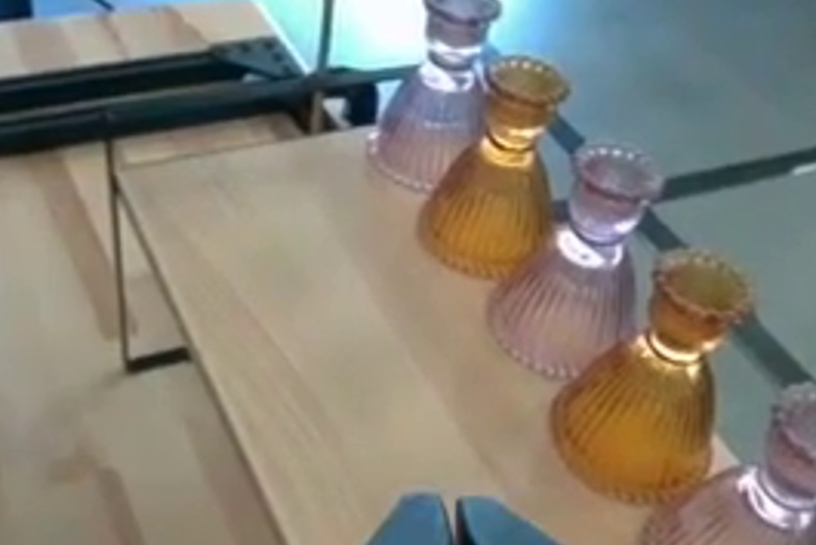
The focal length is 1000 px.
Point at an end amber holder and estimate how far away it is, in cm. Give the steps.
Pixel: (638, 401)
Edge pixels: (614, 498), (678, 253)
Size in the image = √((678 - 614)² + (498 - 253)²) = 253 px
Actual size ≈ 10.2 cm
Depth = focal length · actual size / size in the image = 1000 · 10.2 / 253 = 40.3 cm
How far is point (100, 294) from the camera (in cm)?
65.3
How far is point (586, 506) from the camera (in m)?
0.404
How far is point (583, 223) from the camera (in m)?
0.420
